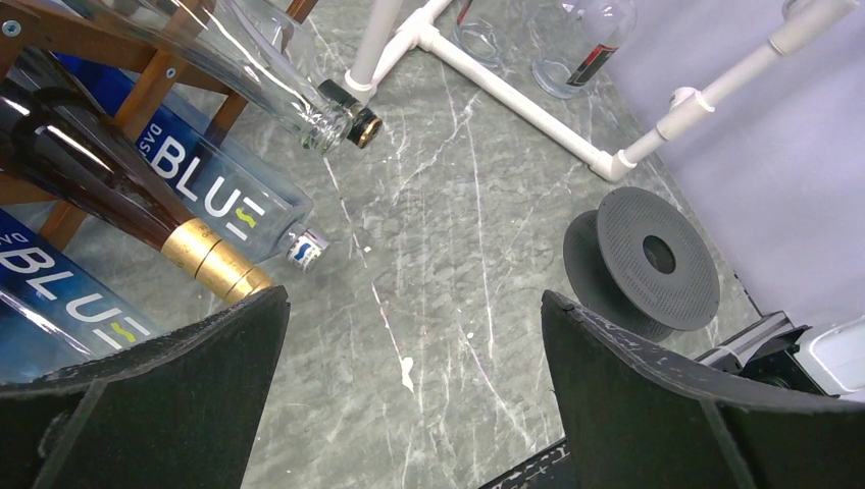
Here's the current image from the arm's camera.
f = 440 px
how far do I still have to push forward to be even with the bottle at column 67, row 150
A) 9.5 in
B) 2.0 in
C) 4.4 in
C
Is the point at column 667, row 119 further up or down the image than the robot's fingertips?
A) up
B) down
A
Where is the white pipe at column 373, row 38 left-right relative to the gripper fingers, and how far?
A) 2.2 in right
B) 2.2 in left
B
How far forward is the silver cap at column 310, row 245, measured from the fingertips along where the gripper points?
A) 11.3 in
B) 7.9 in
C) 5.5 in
C
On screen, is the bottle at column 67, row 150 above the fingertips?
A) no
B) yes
B
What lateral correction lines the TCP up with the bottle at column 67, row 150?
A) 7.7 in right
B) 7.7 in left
B
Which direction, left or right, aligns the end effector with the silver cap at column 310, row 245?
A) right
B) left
B
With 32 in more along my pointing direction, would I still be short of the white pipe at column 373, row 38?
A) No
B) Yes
A
